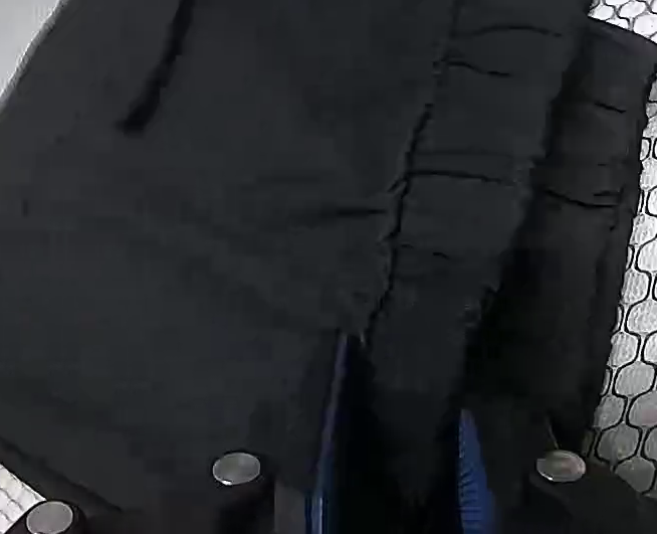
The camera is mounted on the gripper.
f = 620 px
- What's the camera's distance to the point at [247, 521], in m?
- I'd say 0.08 meters.
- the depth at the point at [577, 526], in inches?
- I'd say 3 inches.
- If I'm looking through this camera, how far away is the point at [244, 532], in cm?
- It's roughly 7 centimeters from the lens.
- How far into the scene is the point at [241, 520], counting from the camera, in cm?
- Looks like 8 centimeters.
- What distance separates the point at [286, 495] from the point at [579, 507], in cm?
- Straight line: 4 centimeters.
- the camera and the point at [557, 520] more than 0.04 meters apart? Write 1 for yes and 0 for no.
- 1
